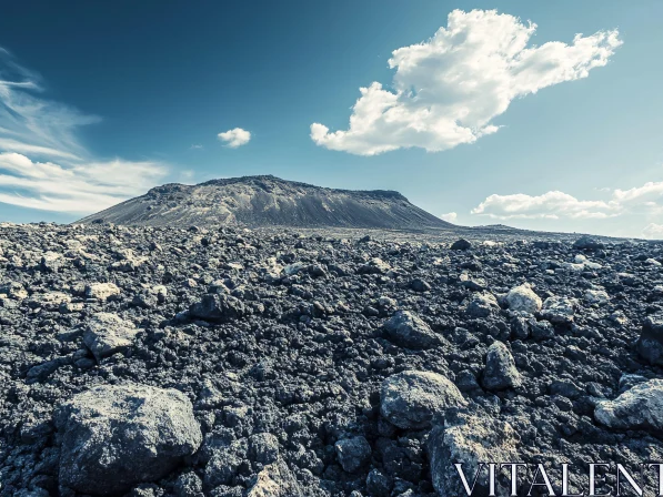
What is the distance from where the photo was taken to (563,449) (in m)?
3.07

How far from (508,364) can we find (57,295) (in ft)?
22.2

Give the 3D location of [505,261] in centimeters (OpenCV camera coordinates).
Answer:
(391, 30, 822)

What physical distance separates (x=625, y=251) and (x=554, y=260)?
96.7 inches

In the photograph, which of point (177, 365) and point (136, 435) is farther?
point (177, 365)

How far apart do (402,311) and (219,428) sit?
9.40ft

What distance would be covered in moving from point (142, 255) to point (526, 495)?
8731 millimetres

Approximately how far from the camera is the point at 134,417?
113 inches

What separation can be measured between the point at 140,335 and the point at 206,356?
103 cm

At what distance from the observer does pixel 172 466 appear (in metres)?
2.80

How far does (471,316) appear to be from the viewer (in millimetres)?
5262

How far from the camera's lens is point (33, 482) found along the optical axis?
8.37 feet

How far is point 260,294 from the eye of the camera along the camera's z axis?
592 cm

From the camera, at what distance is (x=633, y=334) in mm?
4754

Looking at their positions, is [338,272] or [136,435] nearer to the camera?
[136,435]

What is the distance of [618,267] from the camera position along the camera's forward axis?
749cm

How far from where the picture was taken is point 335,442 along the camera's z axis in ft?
10.3

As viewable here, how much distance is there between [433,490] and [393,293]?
12.1 ft

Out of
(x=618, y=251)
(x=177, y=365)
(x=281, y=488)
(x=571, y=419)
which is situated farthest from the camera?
(x=618, y=251)

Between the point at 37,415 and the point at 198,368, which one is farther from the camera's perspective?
the point at 198,368

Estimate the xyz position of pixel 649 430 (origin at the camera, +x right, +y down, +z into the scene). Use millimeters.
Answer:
(2754, 1600, 3257)

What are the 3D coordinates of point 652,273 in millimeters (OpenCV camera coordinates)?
(5828, 464, 6827)

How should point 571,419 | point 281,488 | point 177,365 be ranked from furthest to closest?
point 177,365
point 571,419
point 281,488
